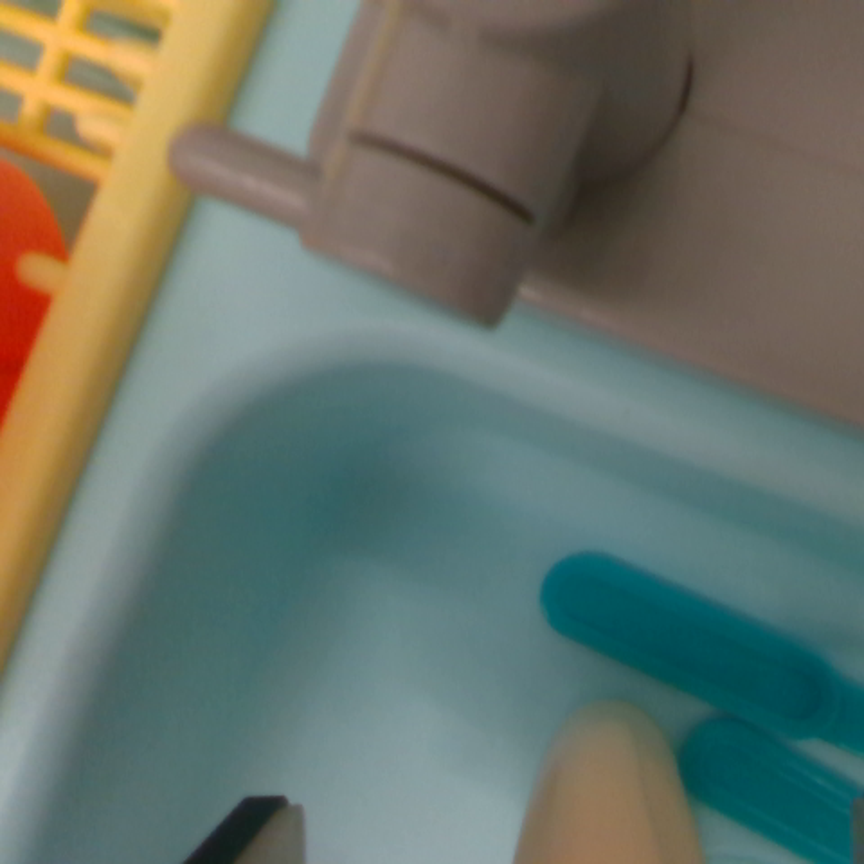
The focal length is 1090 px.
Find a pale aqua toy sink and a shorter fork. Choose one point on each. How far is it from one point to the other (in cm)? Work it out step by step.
Pale aqua toy sink: at (270, 540), depth ~ 16.7 cm
Shorter fork: at (774, 789), depth ~ 18.6 cm
Gap across the image ~ 9.0 cm
Depth gap = 18.6 - 16.7 = 1.9 cm
Total distance = sqrt(gap across the image**2 + depth gap**2) = sqrt(9.0**2 + 1.9**2) = 9.2 cm
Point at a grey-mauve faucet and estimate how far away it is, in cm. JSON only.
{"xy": [459, 162], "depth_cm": 8.3}
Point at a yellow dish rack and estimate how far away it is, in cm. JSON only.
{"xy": [110, 233], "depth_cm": 12.9}
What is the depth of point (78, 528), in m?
0.13
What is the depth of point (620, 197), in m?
0.12
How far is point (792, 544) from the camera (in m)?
0.18
